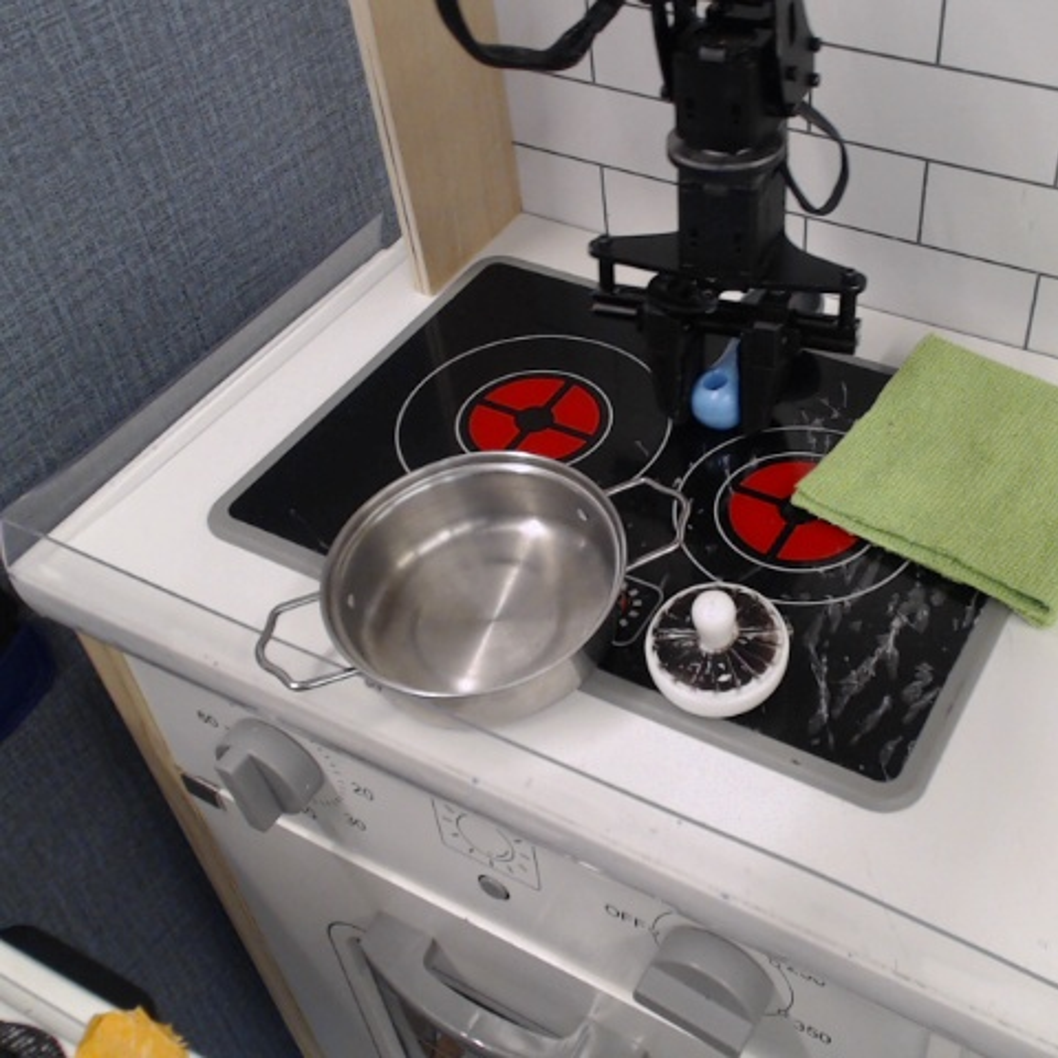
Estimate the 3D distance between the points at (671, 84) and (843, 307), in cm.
9.7
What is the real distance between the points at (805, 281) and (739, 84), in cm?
7.4
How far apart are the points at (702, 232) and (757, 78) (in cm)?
5.9
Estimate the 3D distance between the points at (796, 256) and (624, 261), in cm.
6.3
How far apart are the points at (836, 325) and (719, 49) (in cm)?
10.6
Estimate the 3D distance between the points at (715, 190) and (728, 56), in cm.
4.7
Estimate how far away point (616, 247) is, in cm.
49.7
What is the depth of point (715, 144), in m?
0.45
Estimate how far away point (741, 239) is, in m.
0.47
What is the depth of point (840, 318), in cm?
48.4
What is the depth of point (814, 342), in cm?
49.1
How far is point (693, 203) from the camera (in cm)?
46.5
